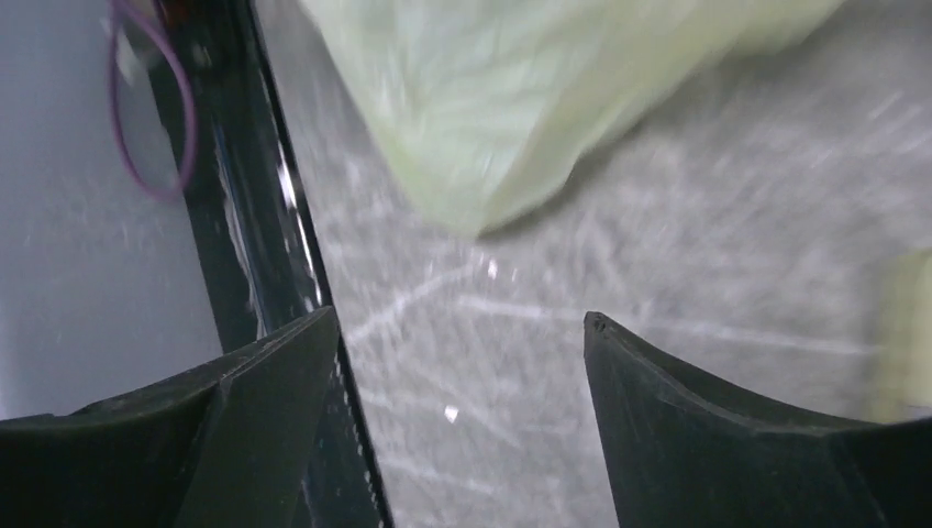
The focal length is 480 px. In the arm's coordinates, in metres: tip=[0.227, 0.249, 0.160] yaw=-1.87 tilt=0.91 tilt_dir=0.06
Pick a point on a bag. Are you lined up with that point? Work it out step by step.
Bag: pixel (494, 83)
Going straight down, the gripper lands at: (574, 281)
Gap right in the picture ≈ -0.020 m
Gap up in the picture ≈ 0.101 m
Picture right, in the arm's axes = (cos(yaw), sin(yaw)) = (cos(-1.87), sin(-1.87)) = (-0.295, -0.956)
Picture up, in the arm's axes = (-sin(yaw), cos(yaw)) = (0.956, -0.295)
Move = gap right · picture right + gap up · picture up = -0.020 · (-0.295, -0.956) + 0.101 · (0.956, -0.295) = (0.102, -0.011) m
Target = tip + move = (0.227, 0.249) + (0.102, -0.011) = (0.329, 0.238) m
Length of the move = √(0.102² + (-0.011)²) = 0.103 m
Lined up (within 0.02 m)? 0.103 ≥ 0.02, so no
